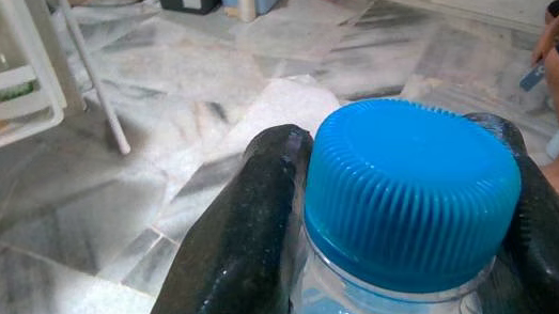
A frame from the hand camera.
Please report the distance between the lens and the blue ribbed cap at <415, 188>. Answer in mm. 56
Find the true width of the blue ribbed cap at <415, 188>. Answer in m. 0.030
